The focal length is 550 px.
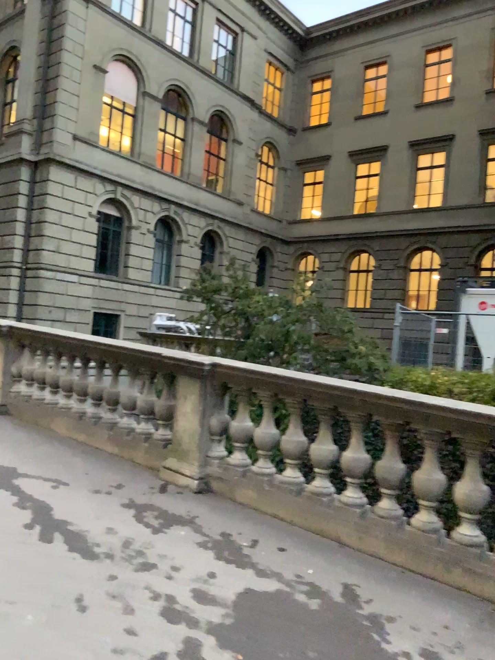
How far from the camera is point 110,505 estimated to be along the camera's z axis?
12.8 ft

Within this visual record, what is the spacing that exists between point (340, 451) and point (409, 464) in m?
0.49

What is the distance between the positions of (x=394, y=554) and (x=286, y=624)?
3.37 ft

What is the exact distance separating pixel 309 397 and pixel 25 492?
2165 millimetres

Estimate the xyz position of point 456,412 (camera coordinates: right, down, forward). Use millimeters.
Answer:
(1224, 523, 3205)

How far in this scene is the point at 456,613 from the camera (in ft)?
9.49

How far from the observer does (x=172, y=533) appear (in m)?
3.54

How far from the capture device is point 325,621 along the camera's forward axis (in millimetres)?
2717

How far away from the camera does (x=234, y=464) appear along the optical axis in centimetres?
426

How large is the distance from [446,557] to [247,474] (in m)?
1.52

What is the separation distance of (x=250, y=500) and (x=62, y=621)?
1826mm

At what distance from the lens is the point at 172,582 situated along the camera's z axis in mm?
2936

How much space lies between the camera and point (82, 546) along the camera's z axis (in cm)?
324

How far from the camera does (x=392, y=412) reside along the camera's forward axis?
11.4 feet

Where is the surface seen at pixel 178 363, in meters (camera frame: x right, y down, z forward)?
(-0.58, 0.34, 4.61)

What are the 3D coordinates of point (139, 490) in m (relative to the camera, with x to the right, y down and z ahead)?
(-0.83, 1.29, 4.23)

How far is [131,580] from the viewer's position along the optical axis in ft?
9.57
